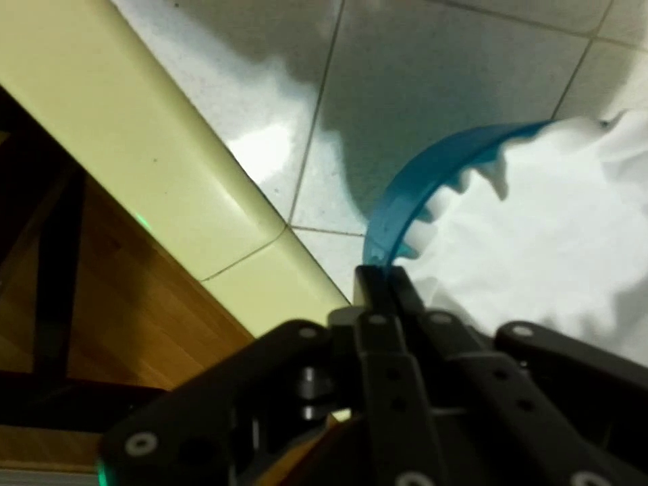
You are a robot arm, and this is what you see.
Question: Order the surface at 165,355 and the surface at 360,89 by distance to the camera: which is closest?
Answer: surface at 360,89

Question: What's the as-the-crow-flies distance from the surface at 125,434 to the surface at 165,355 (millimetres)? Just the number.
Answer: 1470

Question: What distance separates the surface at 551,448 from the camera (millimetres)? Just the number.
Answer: 77

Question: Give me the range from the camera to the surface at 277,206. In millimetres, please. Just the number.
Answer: 233

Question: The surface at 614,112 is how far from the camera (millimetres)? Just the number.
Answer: 241

